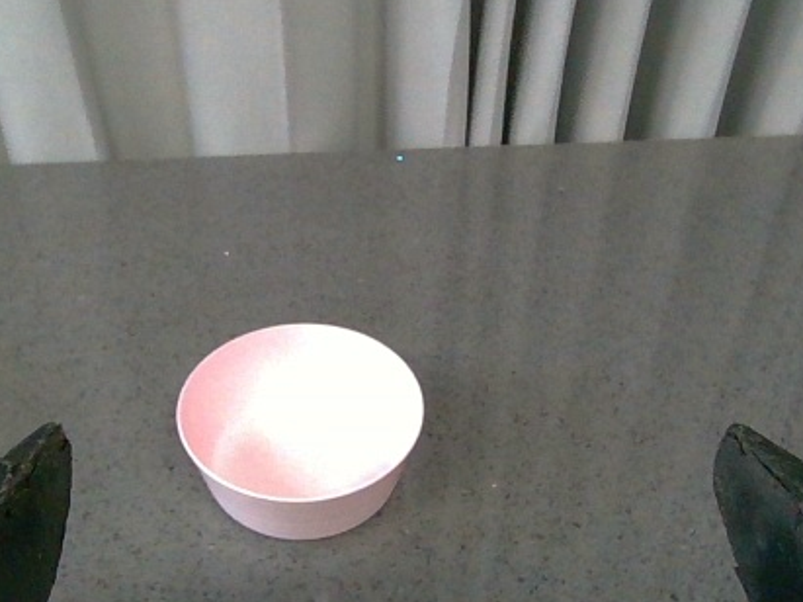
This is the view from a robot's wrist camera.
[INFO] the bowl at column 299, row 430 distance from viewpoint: 42.7 cm.
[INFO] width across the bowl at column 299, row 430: 11.9 cm.
